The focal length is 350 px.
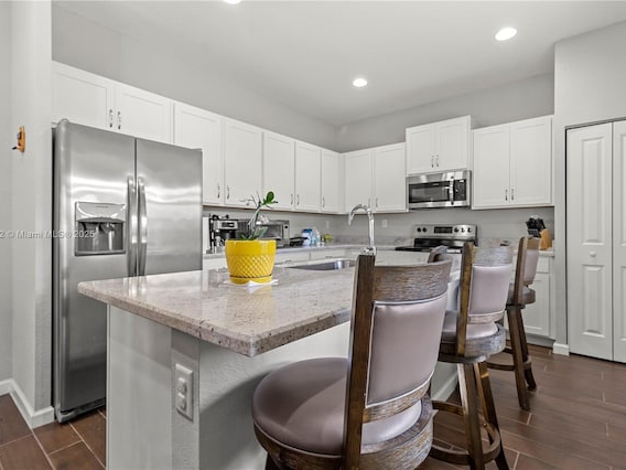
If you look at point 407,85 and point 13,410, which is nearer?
point 13,410

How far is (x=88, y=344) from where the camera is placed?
7.06 ft

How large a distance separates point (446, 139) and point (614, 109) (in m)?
1.54

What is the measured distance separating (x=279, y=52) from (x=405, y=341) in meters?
3.44

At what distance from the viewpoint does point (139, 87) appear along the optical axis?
11.0ft

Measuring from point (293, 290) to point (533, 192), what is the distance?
140 inches

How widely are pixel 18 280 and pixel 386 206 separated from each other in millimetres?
3990

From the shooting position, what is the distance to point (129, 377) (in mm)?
1151

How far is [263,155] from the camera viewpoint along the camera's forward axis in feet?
13.3

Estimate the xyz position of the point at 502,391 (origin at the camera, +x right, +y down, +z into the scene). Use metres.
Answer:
(1.34, 1.11, 2.51)

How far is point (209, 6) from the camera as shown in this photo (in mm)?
2780

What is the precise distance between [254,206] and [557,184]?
303 cm

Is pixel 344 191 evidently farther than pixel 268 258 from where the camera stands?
Yes

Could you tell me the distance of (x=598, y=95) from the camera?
10.3 ft

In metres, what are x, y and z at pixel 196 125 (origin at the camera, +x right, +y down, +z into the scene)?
(-1.12, -1.06, 3.36)

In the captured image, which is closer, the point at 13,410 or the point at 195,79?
the point at 13,410

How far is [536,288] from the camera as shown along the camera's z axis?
3505 millimetres

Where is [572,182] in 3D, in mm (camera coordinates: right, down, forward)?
(2366, -477, 3245)

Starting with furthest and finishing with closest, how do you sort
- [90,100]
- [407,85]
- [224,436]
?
[407,85]
[90,100]
[224,436]

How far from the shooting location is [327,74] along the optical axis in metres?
3.96

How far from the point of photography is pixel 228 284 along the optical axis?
4.06 ft

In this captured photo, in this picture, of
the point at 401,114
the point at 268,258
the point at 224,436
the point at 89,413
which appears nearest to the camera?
the point at 224,436

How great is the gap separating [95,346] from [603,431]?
304 centimetres
